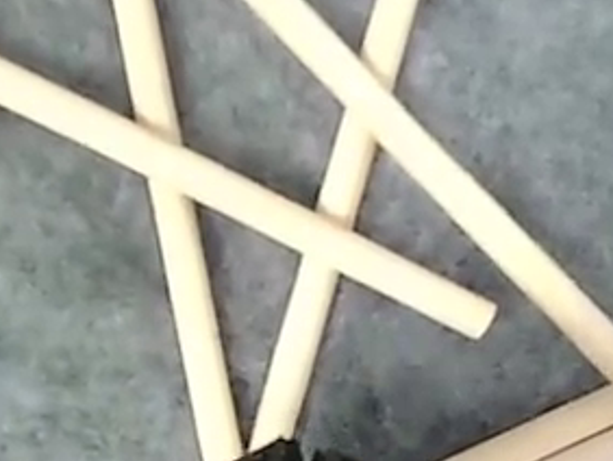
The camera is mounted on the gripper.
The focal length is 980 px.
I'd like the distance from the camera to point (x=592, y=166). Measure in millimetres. I'd say 146 mm.
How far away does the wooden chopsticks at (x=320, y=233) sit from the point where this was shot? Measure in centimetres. The depth is 13.8 cm.
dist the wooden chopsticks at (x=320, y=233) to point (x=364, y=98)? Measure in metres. The distance is about 0.020 m.
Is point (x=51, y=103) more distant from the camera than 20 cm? no
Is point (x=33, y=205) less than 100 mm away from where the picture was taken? no
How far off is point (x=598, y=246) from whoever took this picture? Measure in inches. Somewhere near 5.7 in.
